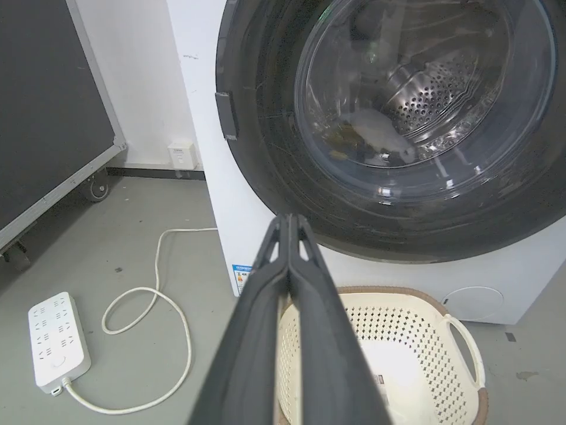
Q1. Which half of the frame is the worse place to drop a tool that must not touch the wheeled cart, left or right?
A1. left

Q2. Does the right side of the frame lie nearer to the wheeled cart than the left side does?
A2. no

